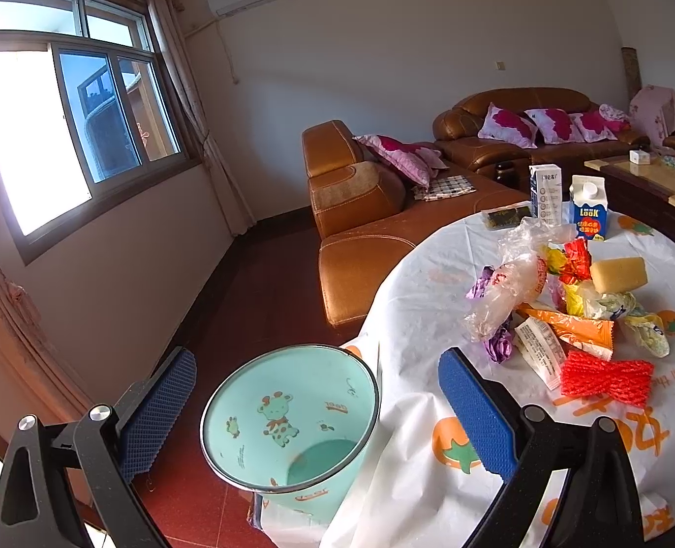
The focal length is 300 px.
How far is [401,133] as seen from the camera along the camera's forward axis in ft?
8.403

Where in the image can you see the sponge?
(619, 275)

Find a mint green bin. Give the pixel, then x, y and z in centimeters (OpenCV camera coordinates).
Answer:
(287, 415), at (-8.0, 23.4, 45.7)

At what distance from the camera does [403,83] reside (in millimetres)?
2327

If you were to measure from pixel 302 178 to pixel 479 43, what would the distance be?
2.320 metres

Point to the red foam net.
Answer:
[606,378]

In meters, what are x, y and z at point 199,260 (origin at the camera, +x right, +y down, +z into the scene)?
(-0.953, -0.092, 1.943)

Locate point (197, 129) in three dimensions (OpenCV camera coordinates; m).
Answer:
(-1.138, -1.189, 2.106)

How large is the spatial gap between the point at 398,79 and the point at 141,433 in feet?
9.662

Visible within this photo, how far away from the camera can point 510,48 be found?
2094 mm

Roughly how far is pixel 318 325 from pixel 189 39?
2.773 m

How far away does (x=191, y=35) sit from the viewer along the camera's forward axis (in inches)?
75.56

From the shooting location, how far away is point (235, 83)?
2.228 m

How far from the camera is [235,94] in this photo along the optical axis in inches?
89.55

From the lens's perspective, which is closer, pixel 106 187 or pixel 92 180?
pixel 92 180

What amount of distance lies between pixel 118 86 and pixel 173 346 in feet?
5.432

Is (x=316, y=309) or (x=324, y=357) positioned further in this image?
(x=316, y=309)

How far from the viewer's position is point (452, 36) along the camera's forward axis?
208.0cm

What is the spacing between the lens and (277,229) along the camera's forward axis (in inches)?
111.28

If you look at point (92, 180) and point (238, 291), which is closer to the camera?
point (92, 180)
